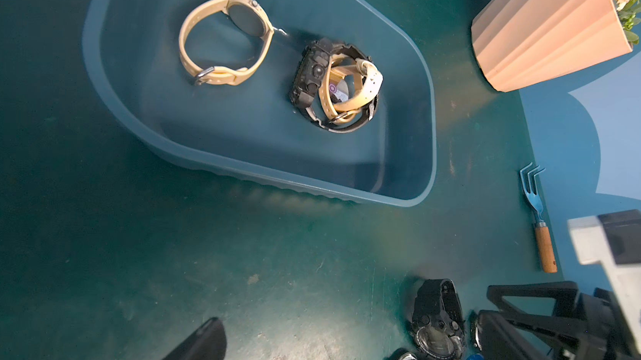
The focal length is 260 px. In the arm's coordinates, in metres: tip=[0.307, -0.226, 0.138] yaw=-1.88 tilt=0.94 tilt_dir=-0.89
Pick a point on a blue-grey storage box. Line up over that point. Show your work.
Blue-grey storage box: pixel (237, 131)
Going straight down, the gripper lands at: (254, 281)
Error right in the picture ≈ -0.025 m
Error up in the picture ≈ 0.104 m
Picture right, in the arm's axes = (cos(yaw), sin(yaw)) = (cos(-1.88), sin(-1.88)) = (-0.304, -0.953)
Picture up, in the arm's axes = (-sin(yaw), cos(yaw)) = (0.953, -0.304)
Move = error right × picture right + error up × picture up = -0.025 × (-0.304, -0.953) + 0.104 × (0.953, -0.304) = (0.107, -0.008) m
New position = tip + move = (0.307, -0.226) + (0.107, -0.008) = (0.414, -0.234) m
Length of the move = √(0.107² + (-0.008)²) = 0.107 m
Lined up to begin with (within 0.02 m)? 0.107 ≥ 0.02, so no
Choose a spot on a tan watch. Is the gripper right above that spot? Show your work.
Tan watch: pixel (244, 10)
Going straight down, the gripper lands at: (254, 281)
Error right in the picture ≈ -0.034 m
Error up in the picture ≈ 0.190 m
Picture right, in the arm's axes = (cos(yaw), sin(yaw)) = (cos(-1.88), sin(-1.88)) = (-0.304, -0.953)
Picture up, in the arm's axes = (-sin(yaw), cos(yaw)) = (0.953, -0.304)
Move = error right × picture right + error up × picture up = -0.034 × (-0.304, -0.953) + 0.190 × (0.953, -0.304) = (0.191, -0.025) m
New position = tip + move = (0.307, -0.226) + (0.191, -0.025) = (0.498, -0.251) m
Length of the move = √(0.191² + (-0.025)²) = 0.193 m
Lined up (within 0.02 m)? 0.193 ≥ 0.02, so no
